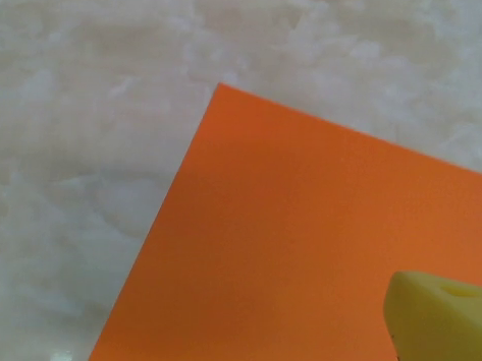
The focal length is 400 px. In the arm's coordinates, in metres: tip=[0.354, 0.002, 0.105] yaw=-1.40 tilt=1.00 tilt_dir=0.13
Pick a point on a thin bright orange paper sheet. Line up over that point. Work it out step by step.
Thin bright orange paper sheet: pixel (290, 216)
Spot straight below the gripper: (171, 333)
Error right in the picture ≈ 0.058 m
Error up in the picture ≈ 0.054 m
Picture right, in the arm's axes = (cos(yaw), sin(yaw)) = (cos(-1.40), sin(-1.40)) = (0.170, -0.985)
Picture up, in the arm's axes = (-sin(yaw), cos(yaw)) = (0.985, 0.170)
Move = error right × picture right + error up × picture up = 0.058 × (0.170, -0.985) + 0.054 × (0.985, 0.170) = (0.063, -0.048) m
New position = tip + move = (0.354, 0.002) + (0.063, -0.048) = (0.417, -0.046) m
Length of the move = √(0.063² + (-0.048)²) = 0.079 m
Lined up before moving (within 0.02 m)? 0.079 ≥ 0.02, so no
